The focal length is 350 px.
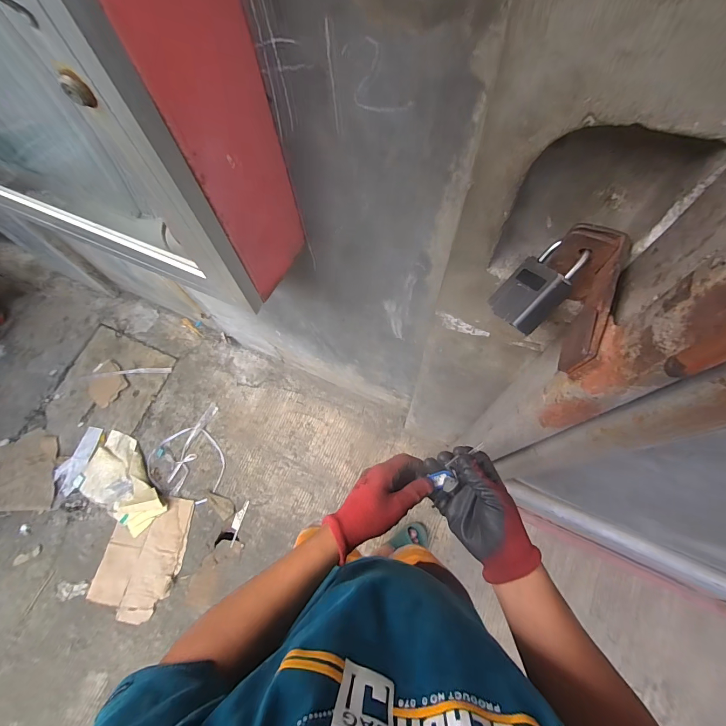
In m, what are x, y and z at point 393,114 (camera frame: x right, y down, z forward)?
(0.034, -0.274, 0.384)

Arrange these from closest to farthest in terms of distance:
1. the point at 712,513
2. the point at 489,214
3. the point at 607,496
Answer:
the point at 489,214, the point at 712,513, the point at 607,496

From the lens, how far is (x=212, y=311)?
1.421 metres

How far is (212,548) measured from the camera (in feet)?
4.660

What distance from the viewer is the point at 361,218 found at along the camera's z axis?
0.564 meters

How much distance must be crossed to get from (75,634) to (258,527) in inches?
29.80

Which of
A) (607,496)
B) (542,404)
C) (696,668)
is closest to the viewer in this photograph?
(542,404)

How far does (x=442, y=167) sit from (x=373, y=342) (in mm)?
594

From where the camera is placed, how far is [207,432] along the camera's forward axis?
156.2 cm

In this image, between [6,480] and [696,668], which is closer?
[696,668]

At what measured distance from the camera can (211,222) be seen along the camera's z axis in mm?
427

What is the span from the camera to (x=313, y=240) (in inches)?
25.82

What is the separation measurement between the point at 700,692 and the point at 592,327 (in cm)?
171.8

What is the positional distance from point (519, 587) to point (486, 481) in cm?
11.7

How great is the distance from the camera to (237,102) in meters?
0.393

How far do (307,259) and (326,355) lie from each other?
1.858 feet

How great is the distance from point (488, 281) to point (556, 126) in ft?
0.658

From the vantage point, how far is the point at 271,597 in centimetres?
38.6

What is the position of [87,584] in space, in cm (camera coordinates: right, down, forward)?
(-107.8, 86.7, 136.2)

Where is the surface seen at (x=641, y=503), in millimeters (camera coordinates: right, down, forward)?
(533, 269, 667)

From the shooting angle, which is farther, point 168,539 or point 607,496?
point 168,539

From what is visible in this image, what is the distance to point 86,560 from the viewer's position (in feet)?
4.637

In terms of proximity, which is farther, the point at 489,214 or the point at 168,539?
the point at 168,539
